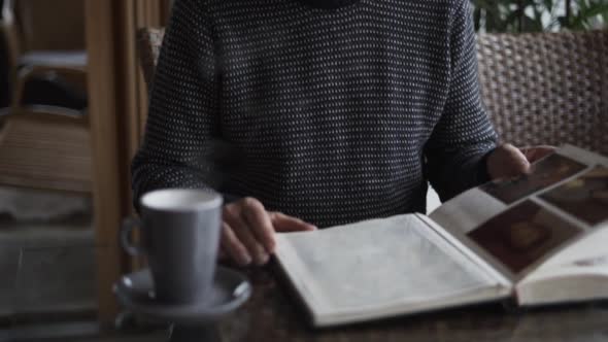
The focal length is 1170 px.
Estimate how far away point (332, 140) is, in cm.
186.7
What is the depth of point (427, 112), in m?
1.93
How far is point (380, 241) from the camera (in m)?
1.51
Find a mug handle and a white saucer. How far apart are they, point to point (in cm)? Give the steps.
Mug handle: pixel (127, 236), depth ≈ 137.0 cm
White saucer: pixel (183, 313), depth ≈ 130.0 cm
Gap across the image ≈ 11.0 cm
Depth gap = 137.0 - 130.0 = 7.0 cm
Distance = √(gap across the image² + depth gap²) = √(11.0² + 7.0²) = 13.0 cm
